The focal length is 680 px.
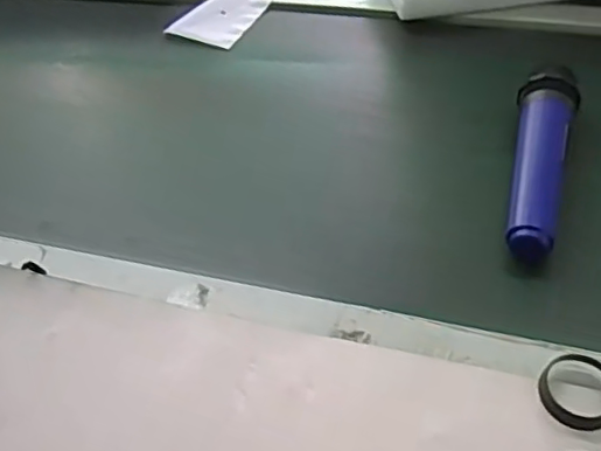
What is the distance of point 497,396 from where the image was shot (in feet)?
1.359

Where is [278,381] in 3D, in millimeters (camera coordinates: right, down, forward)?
(-14, 96, 431)

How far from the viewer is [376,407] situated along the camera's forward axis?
0.415 meters

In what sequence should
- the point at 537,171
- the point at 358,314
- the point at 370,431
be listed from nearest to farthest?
1. the point at 370,431
2. the point at 358,314
3. the point at 537,171

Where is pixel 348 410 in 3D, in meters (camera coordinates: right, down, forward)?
(0.028, 0.109, 0.414)

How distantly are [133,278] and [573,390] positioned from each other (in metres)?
0.296

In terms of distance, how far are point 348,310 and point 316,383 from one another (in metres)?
0.060

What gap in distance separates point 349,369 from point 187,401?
102mm

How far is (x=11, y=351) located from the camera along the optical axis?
46.0cm

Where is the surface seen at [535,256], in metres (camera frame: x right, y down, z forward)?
(0.165, 0.021, 0.491)

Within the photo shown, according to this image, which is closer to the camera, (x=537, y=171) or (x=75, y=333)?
(x=75, y=333)

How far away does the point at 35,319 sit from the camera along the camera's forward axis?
480 millimetres

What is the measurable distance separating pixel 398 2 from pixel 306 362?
0.446m

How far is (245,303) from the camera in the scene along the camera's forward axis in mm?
479

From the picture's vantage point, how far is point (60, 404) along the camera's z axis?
1.390 feet

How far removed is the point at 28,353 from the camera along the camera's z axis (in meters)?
0.459

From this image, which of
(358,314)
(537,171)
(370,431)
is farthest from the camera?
(537,171)

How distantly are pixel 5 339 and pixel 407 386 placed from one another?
27.1 centimetres

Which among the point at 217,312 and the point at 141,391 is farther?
the point at 217,312

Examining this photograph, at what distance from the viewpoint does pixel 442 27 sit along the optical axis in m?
0.736

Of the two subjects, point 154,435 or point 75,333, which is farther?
point 75,333

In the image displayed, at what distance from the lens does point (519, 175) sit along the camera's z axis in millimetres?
525

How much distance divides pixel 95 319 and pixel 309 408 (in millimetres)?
164
